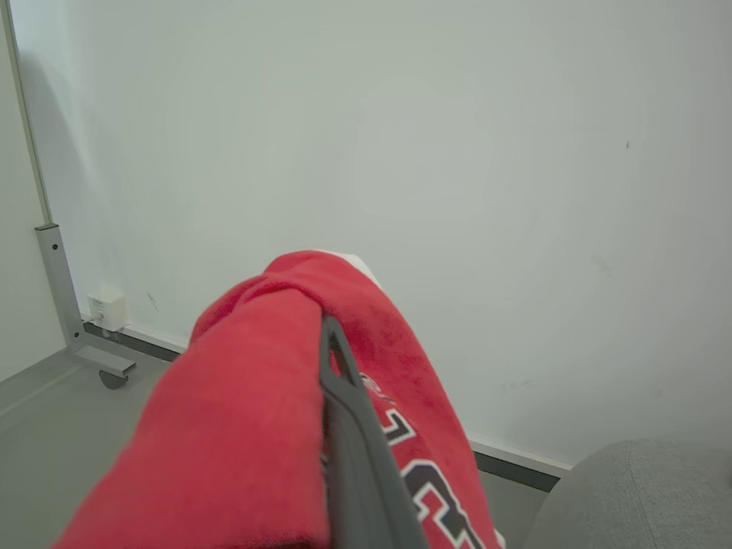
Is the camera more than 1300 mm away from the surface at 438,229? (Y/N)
N
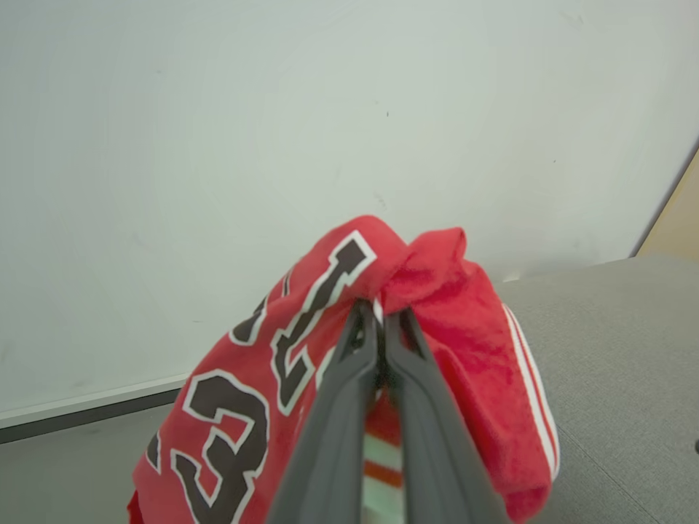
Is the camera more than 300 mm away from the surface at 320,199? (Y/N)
Y
